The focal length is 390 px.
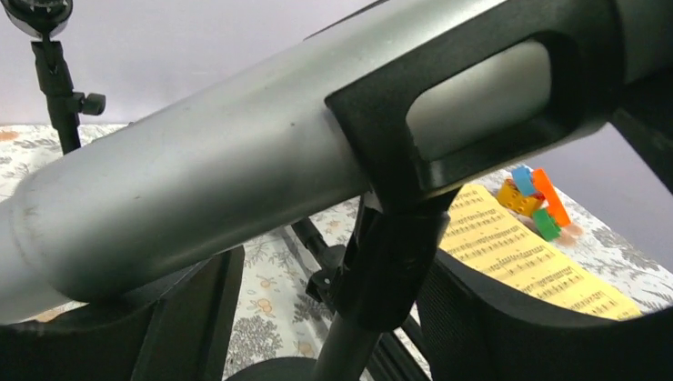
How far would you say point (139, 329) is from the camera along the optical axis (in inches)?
2.69

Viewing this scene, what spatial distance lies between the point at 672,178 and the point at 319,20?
0.613 meters

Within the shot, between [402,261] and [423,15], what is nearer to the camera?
[423,15]

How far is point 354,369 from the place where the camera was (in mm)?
119

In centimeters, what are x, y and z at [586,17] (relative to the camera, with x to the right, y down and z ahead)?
(4.0, -2.7, 6.2)

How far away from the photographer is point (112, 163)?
0.073 meters

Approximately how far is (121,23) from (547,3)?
23.37 inches

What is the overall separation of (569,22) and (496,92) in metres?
0.015

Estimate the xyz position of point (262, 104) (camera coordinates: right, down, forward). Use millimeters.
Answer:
(-13, -15, 69)

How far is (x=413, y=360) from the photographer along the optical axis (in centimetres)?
29.1

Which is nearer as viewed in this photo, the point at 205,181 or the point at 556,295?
the point at 205,181

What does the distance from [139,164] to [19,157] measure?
552mm

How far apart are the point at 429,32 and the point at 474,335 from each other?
0.193 ft

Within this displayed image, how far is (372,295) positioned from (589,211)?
2.395ft

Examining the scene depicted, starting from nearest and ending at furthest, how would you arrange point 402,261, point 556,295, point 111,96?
point 402,261 < point 556,295 < point 111,96

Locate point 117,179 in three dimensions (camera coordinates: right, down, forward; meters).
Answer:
(-0.041, -0.002, 0.072)

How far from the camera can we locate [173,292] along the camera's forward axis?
8.6 cm

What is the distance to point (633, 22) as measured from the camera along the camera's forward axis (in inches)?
2.49

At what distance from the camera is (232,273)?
129mm

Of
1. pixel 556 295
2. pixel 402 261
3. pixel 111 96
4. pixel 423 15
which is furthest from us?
pixel 111 96

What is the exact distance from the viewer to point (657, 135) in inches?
2.87

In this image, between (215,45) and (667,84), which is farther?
(215,45)

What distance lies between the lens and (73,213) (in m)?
0.073
